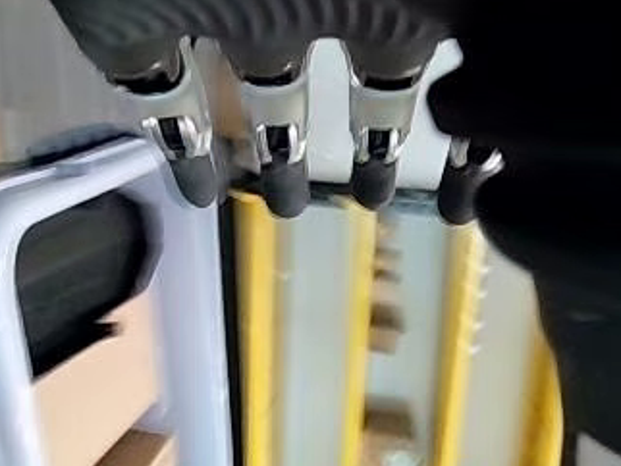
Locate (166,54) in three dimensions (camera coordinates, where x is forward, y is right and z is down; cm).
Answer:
(11.4, -2.5, -3.1)

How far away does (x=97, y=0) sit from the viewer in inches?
3.46

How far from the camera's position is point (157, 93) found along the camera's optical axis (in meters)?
0.133

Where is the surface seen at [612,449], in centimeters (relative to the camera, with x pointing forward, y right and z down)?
(6.2, 3.3, 2.3)

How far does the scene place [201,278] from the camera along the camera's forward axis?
24.51 inches

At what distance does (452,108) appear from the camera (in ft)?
0.223

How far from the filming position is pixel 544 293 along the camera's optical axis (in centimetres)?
6.5

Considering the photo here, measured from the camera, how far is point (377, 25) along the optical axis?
0.090m

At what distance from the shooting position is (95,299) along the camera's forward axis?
498 mm

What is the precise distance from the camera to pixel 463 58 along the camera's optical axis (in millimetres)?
66

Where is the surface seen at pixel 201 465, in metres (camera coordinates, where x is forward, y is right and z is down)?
(0.663, -0.126, 0.267)

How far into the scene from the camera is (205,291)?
0.626 m
